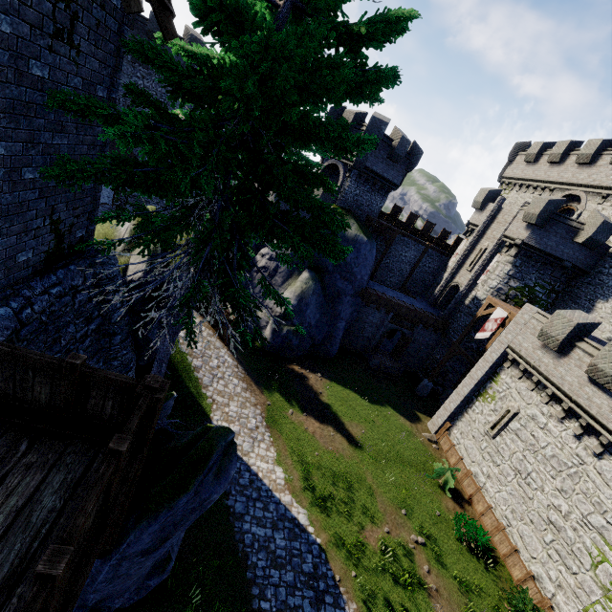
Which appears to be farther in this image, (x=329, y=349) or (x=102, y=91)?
(x=329, y=349)

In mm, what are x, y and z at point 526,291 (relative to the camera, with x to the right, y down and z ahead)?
(16961, -1141, 23547)

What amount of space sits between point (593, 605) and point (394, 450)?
9.38 meters

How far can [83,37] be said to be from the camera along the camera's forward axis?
5.11 meters

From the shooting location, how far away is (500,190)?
27734mm

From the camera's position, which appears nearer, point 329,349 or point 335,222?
point 335,222

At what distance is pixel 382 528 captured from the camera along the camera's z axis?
14070 millimetres

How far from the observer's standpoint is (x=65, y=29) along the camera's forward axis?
4.69m

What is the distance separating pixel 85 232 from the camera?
24.4 ft

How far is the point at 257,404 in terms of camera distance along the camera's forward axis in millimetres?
16906

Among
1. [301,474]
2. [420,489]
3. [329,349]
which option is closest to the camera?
[301,474]

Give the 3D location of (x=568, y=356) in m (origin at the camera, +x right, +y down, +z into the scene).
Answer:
(13.26, 2.54, 15.45)

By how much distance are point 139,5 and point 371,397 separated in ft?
73.6

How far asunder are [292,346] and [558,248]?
66.9ft

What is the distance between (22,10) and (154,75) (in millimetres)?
29750

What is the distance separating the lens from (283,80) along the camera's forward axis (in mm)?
3941

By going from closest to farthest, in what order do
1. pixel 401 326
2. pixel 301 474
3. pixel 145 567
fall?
pixel 145 567 → pixel 301 474 → pixel 401 326

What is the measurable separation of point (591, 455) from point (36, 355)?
19.8m

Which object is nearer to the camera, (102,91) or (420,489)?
(102,91)

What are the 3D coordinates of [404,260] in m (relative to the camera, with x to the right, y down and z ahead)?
(10.30, -4.73, 31.84)

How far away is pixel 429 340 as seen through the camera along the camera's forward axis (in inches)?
1103

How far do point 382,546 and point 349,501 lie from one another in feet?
6.98

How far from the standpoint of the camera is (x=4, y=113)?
421 centimetres
